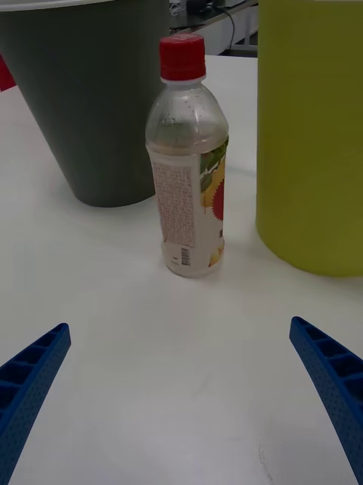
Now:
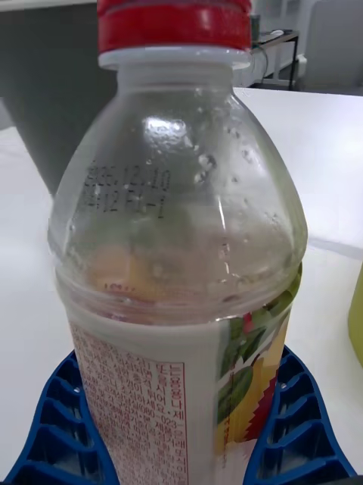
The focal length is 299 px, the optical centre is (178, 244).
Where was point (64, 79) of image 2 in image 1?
[58, 52]
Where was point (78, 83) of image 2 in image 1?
[66, 54]
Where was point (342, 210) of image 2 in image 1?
hidden
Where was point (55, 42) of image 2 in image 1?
[52, 29]
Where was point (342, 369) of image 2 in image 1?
[249, 240]
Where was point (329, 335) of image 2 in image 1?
[244, 224]
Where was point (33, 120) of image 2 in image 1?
[37, 80]
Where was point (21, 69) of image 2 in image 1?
[30, 45]
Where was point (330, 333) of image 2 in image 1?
[245, 223]
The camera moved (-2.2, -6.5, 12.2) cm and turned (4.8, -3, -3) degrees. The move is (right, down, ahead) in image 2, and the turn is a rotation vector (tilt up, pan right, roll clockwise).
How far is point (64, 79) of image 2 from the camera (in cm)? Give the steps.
Same point in image 1: (58, 52)
Lens distortion: too large to triangulate
Depth ≈ 16.6 cm
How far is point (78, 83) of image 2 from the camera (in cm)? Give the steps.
Same point in image 1: (66, 54)
Lens distortion: small
Without the rotation = (66, 54) rotated by (-4.8, 3, 3) degrees = (97, 85)
Parallax in x = 97 − 78 = 19 px
Pixels from centre = 97 − 178 = -81 px
Depth = (focal length × move right − pixels from centre × move ahead) ÷ parallax = (299 × (-2.2) − (-81) × 12.2) ÷ 19 = (-657.8 − (-988.2)) ÷ 19 = 330.4 ÷ 19 = 17.4 cm
